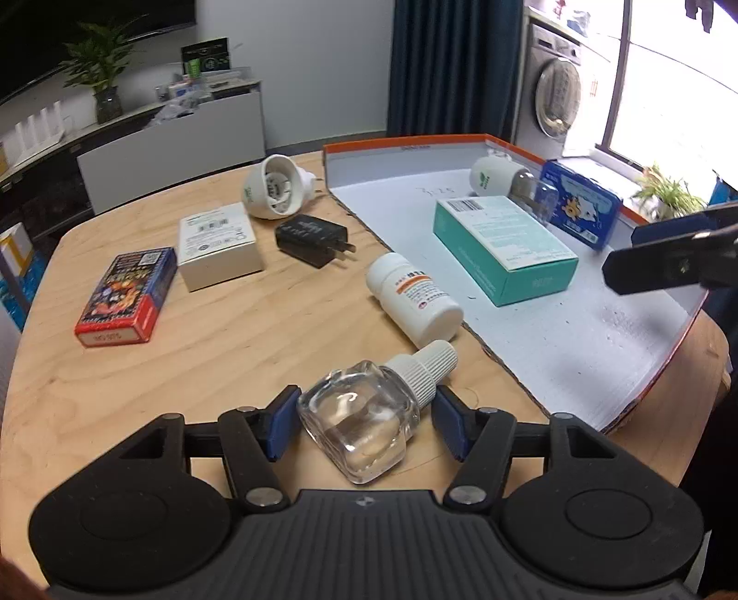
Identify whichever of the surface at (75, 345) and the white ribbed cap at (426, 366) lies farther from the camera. The surface at (75, 345)
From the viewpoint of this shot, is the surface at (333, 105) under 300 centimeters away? Yes
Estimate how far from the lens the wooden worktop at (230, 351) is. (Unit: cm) 18.9 centimeters
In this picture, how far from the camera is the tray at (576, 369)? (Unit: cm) 17.9 centimeters
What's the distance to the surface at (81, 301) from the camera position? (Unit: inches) 8.6 inches
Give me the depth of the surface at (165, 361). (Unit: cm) 18.1 centimeters
